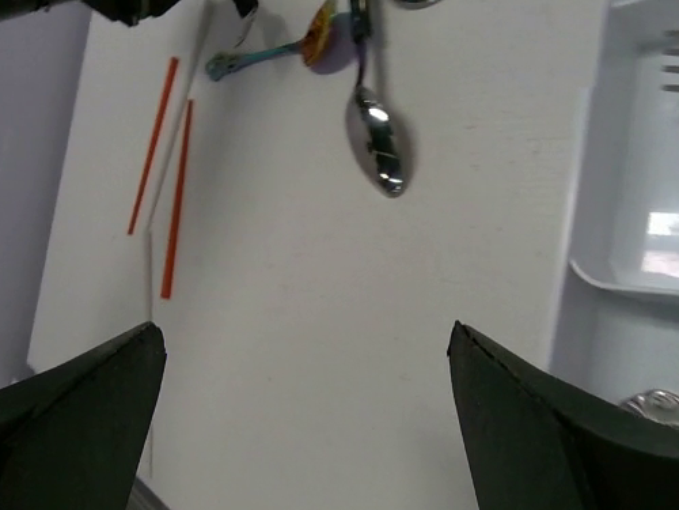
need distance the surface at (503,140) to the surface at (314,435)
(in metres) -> about 0.197 meters
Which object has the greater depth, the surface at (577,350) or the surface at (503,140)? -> the surface at (503,140)
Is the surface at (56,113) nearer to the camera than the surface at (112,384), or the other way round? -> the surface at (112,384)
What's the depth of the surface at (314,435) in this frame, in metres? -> about 0.316 meters
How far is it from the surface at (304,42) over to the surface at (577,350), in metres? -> about 0.281 meters
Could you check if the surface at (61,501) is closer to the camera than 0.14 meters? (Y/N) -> Y
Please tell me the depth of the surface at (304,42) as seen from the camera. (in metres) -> about 0.377 meters
